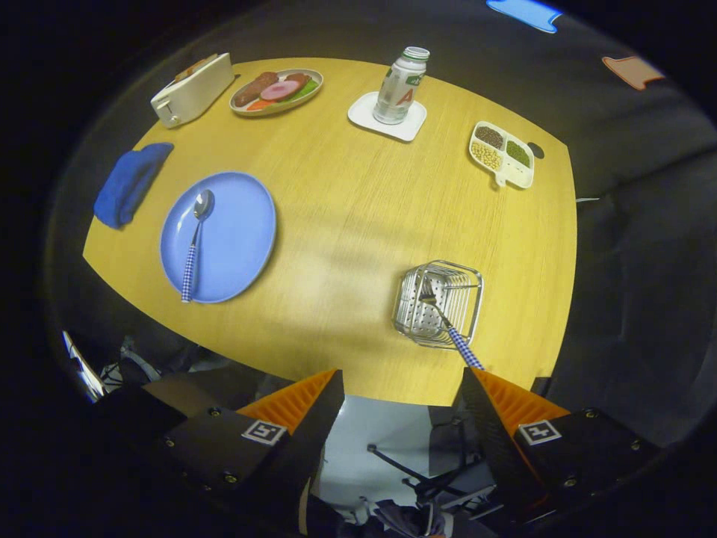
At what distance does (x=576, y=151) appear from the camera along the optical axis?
403 mm

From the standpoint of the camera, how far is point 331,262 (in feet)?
1.118

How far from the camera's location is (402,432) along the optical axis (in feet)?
3.342

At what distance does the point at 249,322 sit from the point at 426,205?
0.334 meters

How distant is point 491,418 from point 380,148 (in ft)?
1.432

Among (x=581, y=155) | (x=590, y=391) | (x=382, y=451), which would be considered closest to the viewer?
(x=590, y=391)

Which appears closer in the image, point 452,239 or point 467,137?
point 452,239

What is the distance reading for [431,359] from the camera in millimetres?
325

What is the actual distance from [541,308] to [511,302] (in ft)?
0.251

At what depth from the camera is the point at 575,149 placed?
15.72 inches

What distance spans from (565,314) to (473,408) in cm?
41.7

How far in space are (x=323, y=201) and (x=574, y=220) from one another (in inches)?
21.18

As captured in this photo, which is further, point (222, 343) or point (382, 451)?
point (382, 451)

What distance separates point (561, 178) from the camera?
403 mm

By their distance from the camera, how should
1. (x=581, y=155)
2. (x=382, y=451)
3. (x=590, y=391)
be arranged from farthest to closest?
(x=382, y=451), (x=581, y=155), (x=590, y=391)

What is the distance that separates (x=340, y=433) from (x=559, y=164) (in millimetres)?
1556

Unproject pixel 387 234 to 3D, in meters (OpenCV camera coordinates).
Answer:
(0.041, -0.058, 0.352)

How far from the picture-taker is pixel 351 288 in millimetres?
337

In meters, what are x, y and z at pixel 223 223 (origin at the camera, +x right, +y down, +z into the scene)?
(-0.212, -0.081, 0.333)

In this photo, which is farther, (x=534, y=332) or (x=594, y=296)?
(x=594, y=296)

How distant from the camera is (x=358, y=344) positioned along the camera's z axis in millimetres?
325

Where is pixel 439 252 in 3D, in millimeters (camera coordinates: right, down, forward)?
(121, -30, 353)

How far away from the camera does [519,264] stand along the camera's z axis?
1.175 ft
